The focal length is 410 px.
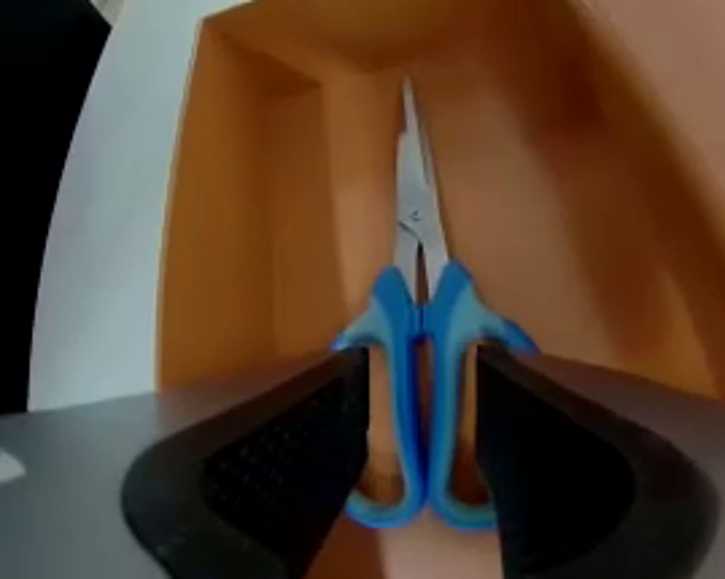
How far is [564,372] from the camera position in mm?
84

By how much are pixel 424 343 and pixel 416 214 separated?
0.044m

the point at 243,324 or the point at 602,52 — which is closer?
the point at 602,52

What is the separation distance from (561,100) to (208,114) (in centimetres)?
13.0

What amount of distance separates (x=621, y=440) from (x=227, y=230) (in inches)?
4.71

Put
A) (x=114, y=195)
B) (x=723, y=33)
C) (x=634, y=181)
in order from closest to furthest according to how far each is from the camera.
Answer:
(x=723, y=33)
(x=634, y=181)
(x=114, y=195)

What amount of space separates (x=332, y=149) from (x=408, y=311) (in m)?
0.071

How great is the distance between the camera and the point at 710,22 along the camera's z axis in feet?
0.213

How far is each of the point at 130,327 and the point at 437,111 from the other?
0.159 m

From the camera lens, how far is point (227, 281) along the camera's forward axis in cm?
12.9

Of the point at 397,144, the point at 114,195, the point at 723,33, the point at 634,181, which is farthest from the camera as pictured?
the point at 114,195

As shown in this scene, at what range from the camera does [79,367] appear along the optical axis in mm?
181

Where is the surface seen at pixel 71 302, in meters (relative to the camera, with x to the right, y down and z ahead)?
(-0.141, 0.014, 0.189)

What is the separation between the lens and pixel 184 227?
0.364 ft

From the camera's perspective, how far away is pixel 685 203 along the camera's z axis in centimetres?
7.4

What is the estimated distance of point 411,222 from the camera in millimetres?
138

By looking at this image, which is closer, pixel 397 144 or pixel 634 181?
pixel 634 181

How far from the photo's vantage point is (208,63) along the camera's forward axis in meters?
0.126

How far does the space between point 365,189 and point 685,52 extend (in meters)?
0.115

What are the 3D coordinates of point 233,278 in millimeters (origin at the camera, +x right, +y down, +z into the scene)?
(-41, -2, 133)

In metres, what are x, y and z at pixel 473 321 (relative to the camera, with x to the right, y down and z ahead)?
(0.035, 0.011, 0.132)

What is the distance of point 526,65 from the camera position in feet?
0.447
